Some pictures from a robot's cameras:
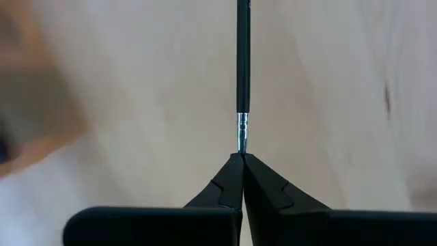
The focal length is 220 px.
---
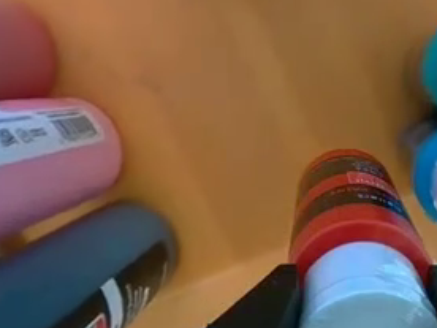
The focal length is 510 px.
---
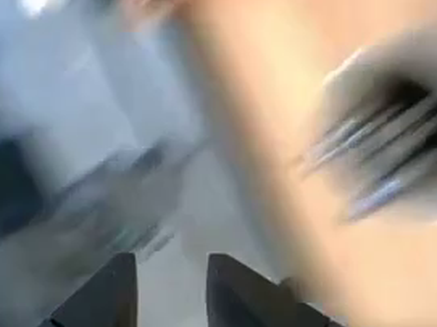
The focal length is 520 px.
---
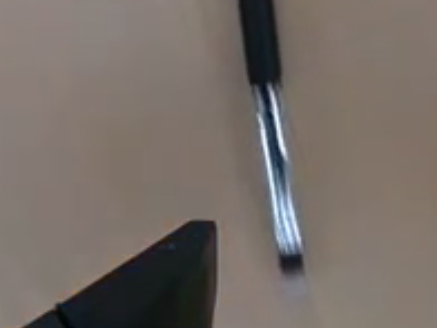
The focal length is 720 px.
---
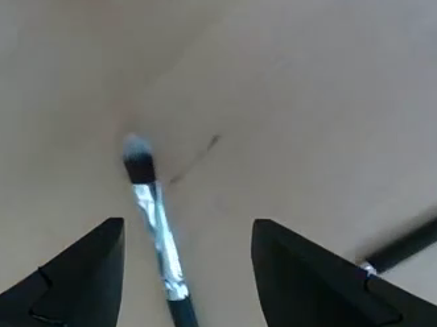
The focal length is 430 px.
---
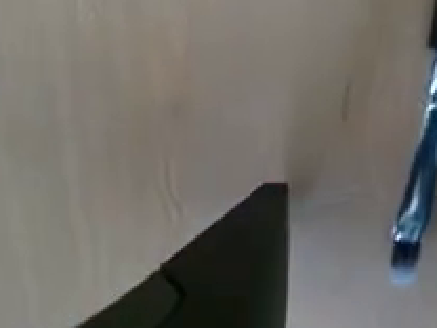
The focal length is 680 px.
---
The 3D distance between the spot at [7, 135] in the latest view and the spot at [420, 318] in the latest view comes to 7.4 centimetres.
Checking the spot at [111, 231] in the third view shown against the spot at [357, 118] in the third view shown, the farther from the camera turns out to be the spot at [111, 231] in the third view shown.
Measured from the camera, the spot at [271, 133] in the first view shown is 17.8 centimetres away.
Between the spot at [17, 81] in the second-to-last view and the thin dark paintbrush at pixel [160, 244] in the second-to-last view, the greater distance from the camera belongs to the thin dark paintbrush at pixel [160, 244] in the second-to-last view.
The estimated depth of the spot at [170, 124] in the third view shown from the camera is 196.8 centimetres.
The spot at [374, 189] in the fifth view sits 15.0 centimetres from the camera.
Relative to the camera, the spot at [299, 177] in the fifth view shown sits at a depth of 14.1 centimetres.
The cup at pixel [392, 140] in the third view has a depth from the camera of 29.2 centimetres.
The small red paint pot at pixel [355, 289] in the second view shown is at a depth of 8.2 centimetres.
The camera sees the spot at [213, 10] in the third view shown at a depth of 47.0 centimetres.
